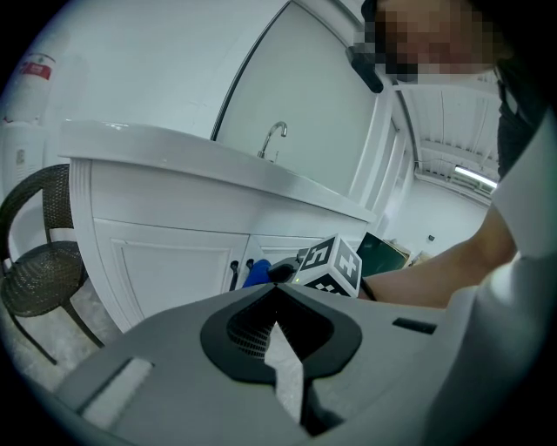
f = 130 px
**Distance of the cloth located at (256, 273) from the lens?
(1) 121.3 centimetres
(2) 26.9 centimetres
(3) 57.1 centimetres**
(2)

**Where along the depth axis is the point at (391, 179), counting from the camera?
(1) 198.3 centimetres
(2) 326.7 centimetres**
(1)

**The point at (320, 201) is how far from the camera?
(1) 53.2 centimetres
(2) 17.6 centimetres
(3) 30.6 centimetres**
(3)

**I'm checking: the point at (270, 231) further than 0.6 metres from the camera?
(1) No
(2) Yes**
(1)

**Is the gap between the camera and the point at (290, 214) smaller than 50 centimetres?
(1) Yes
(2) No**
(1)

